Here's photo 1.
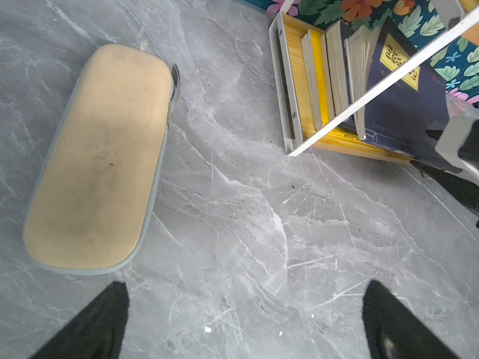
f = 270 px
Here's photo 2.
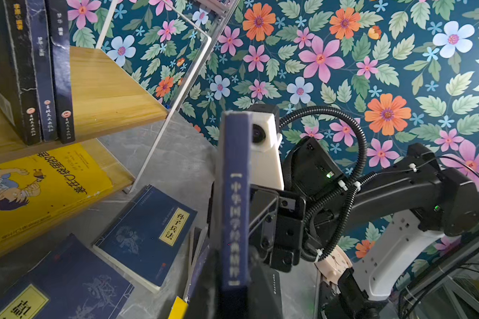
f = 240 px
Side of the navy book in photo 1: right.
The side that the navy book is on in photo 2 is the left.
